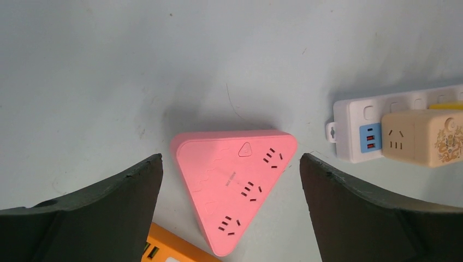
Question: Which way should the gripper drift, left or right, to steer clear of the white power strip at (359, 113)?
Options: left | right
Answer: left

Question: Is the white power strip at (359, 113) closer to the image's right edge than to its left edge?
Options: no | yes
Answer: yes

